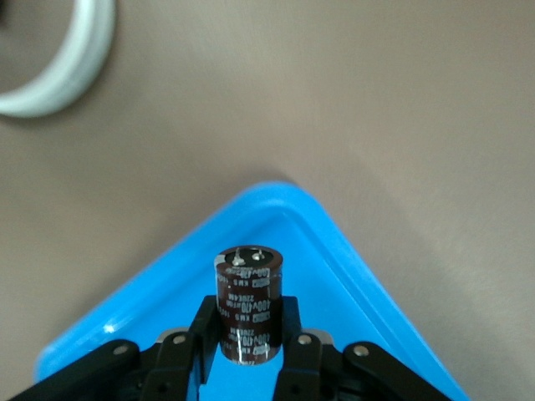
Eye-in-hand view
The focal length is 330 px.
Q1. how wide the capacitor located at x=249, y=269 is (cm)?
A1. Approximately 2.8 centimeters.

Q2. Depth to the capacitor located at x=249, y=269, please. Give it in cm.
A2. Estimated at 13.2 centimeters.

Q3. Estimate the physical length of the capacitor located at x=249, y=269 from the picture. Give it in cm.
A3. I'd put the capacitor located at x=249, y=269 at 5.2 centimeters.

